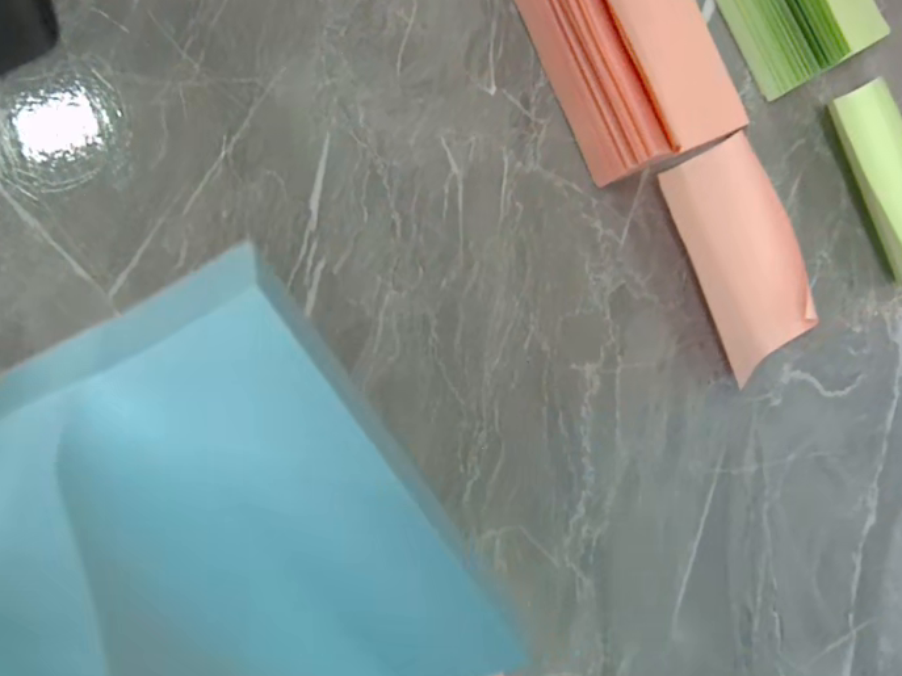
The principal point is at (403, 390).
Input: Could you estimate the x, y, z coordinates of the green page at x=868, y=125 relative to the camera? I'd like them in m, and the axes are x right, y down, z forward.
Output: (0.200, -0.096, 0.368)
